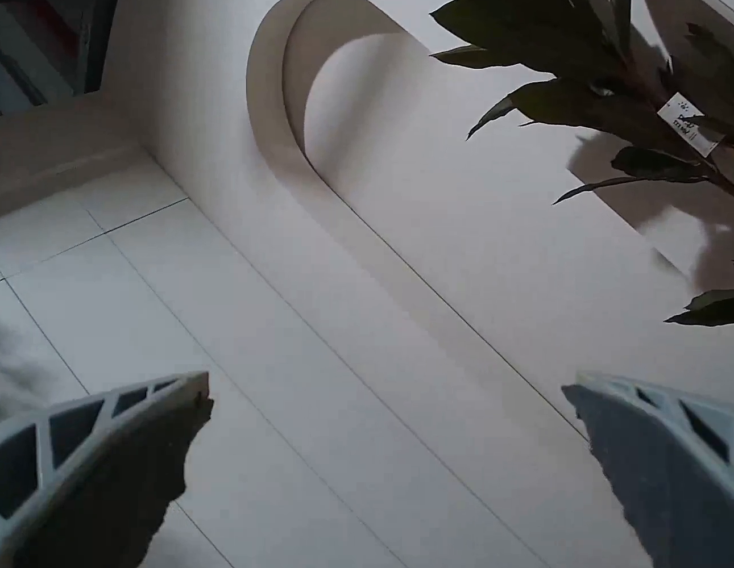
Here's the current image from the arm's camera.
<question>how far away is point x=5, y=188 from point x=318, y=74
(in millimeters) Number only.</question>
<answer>1298</answer>
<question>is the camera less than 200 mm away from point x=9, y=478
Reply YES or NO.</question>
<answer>YES.</answer>
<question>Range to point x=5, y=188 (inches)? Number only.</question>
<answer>80.9</answer>
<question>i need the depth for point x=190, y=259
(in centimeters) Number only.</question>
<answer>221.8</answer>
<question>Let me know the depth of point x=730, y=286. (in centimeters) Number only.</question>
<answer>120.8</answer>
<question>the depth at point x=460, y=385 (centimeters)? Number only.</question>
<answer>193.2</answer>
